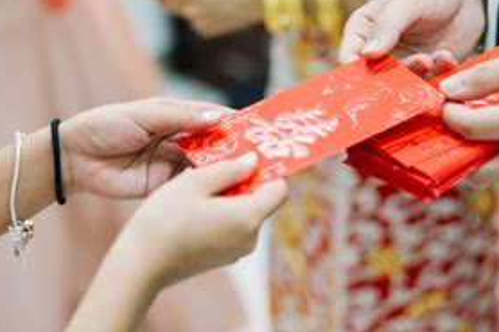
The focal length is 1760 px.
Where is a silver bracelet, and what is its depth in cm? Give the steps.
Position in the image: (18, 225)
Opposite edges: (17, 131), (22, 261)
Span in the image = sqrt((22 - 17)^2 + (261 - 131)^2) = 130 px
Real span: about 8.6 cm
Depth = focal length * real span / span in the image = 1760 * 8.6 / 130 = 116.4 cm
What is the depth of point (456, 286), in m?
1.506
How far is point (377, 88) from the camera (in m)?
1.133
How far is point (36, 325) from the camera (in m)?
1.863
